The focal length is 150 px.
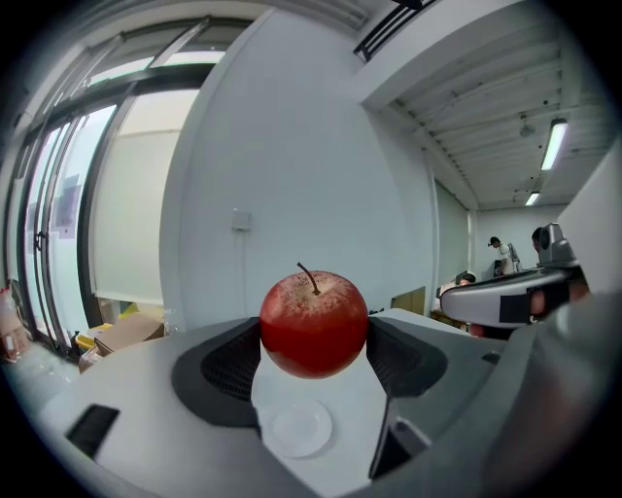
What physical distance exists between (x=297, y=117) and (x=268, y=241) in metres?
0.748

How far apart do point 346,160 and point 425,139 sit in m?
1.420

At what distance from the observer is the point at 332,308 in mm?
70

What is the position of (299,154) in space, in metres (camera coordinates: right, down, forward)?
(-0.068, -0.502, 0.706)

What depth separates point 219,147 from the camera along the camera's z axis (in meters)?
0.536

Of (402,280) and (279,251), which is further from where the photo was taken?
(402,280)

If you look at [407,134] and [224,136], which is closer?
[224,136]

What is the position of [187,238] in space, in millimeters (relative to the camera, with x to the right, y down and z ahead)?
(-527, -38, 506)

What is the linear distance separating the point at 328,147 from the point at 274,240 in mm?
646

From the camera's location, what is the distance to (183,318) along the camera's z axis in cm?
48.4

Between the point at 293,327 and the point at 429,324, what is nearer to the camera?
the point at 293,327

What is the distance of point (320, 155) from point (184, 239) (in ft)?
2.650

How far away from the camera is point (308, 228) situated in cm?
73.7

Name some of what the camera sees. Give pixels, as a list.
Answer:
- plate [301,428]

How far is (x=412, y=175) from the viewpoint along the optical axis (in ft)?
3.930

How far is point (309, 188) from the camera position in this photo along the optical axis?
2.413 feet

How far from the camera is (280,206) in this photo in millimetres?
675

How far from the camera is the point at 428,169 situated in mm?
1399
